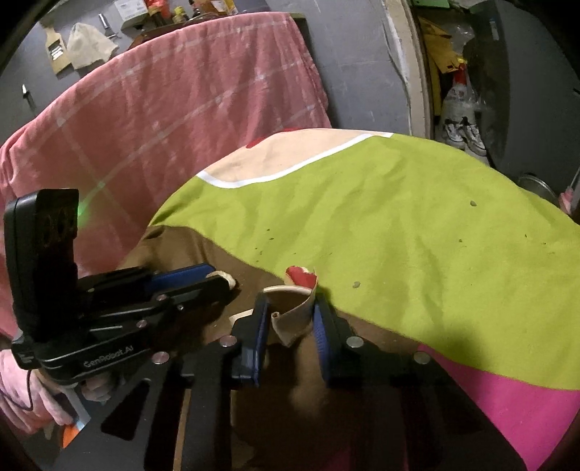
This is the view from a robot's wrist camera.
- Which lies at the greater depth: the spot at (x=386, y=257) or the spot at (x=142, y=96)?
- the spot at (x=142, y=96)
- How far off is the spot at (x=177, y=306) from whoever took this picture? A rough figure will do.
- approximately 123 millimeters
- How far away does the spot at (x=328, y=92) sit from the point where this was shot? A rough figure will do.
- approximately 496 millimeters
